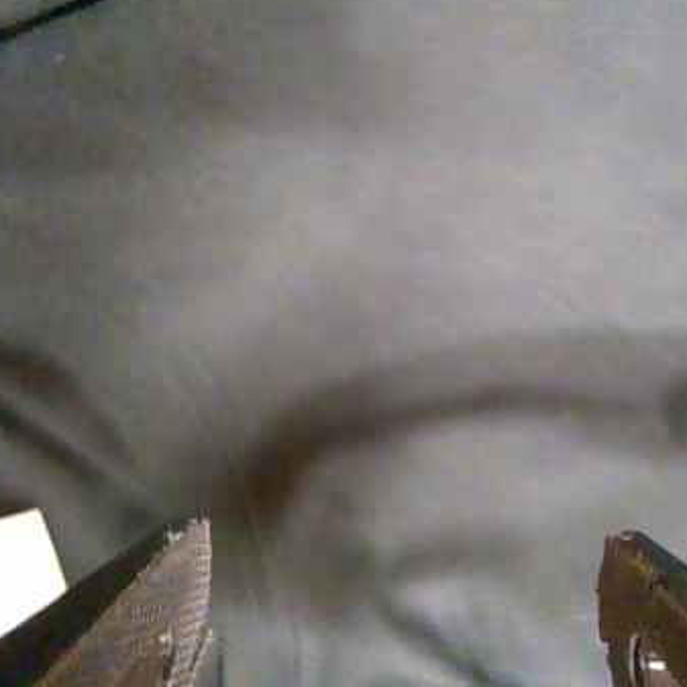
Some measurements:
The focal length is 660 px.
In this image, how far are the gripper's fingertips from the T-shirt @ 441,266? Roughly 4.3 in.
